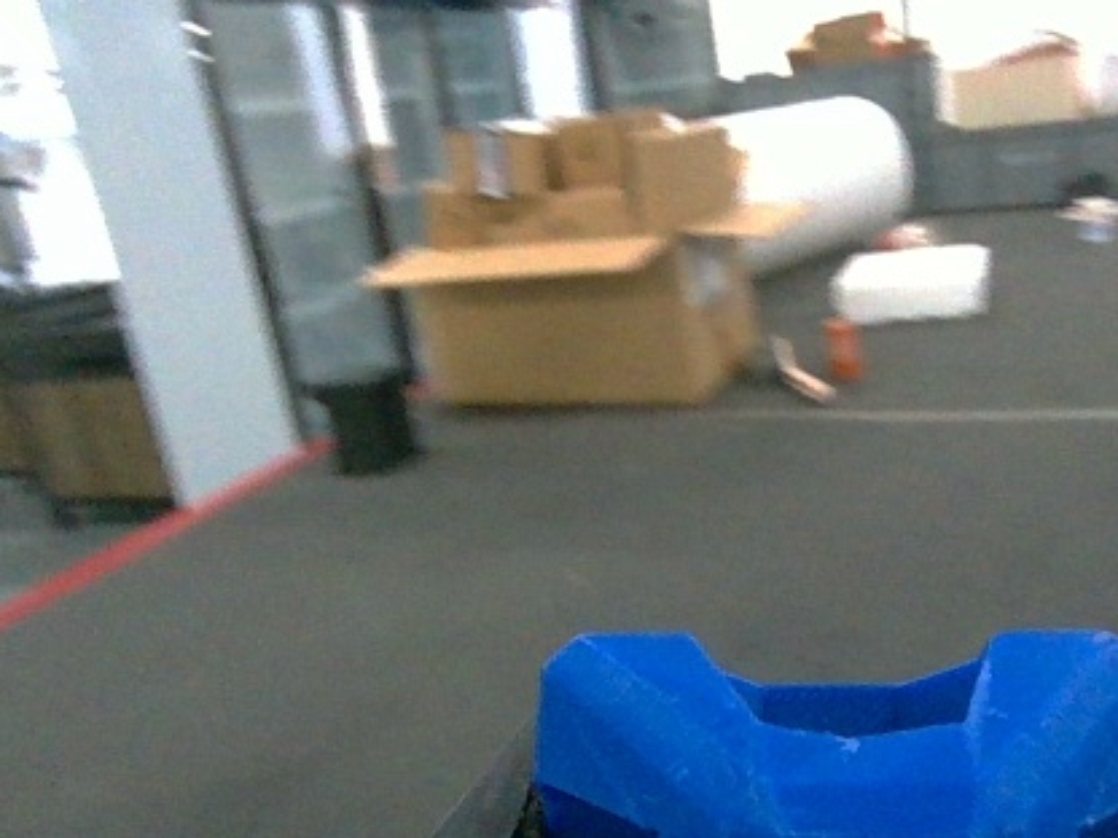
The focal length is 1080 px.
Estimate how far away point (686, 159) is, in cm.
151.0
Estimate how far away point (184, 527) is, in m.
1.34
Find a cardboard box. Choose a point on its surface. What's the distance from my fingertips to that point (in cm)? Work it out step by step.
Where the fingertips would meet: at (803, 709), depth ≈ 10.1 cm
Cardboard box: at (678, 167), depth ≈ 149.8 cm
Ahead = object depth - fingertip depth = 149.8 - 10.1 = 139.7 cm
Right of the fingertips ≈ -5.0 cm
Down from the fingertips ≈ -44.0 cm
Straight-line distance = √(ahead² + right² + down²) = √(139.7² + (-5.0)² + (-44.0)²) = 146.6 cm
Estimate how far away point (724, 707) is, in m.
0.08
